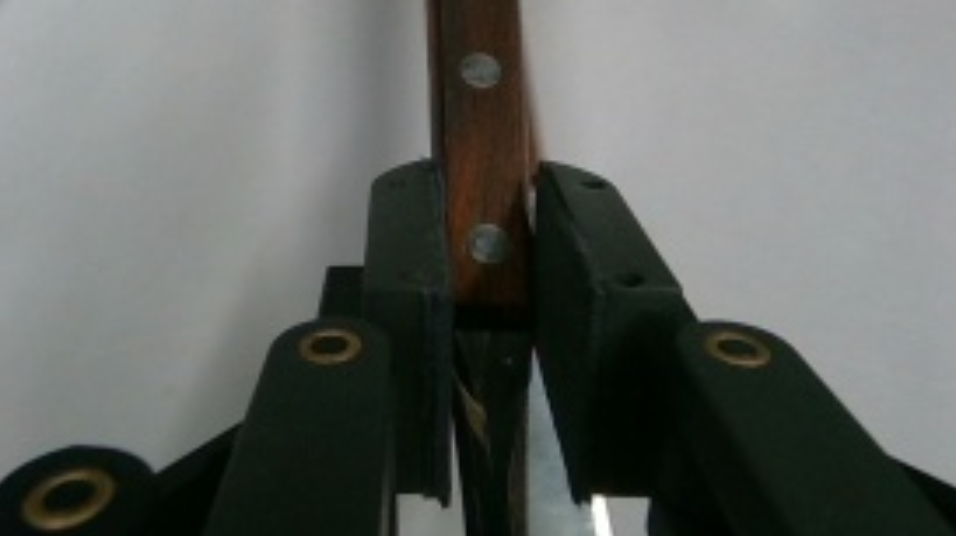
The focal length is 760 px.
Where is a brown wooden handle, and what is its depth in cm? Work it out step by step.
Position in the image: (478, 117)
Opposite edges: (430, 52), (518, 46)
Apparent size = √((518 - 430)² + (52 - 46)²) = 88 px
Actual size ≈ 1.1 cm
Depth = focal length · actual size / apparent size = 760 · 1.1 / 88 = 9.5 cm
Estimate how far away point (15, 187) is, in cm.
13.8
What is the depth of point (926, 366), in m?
0.140
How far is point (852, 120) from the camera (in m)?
0.160
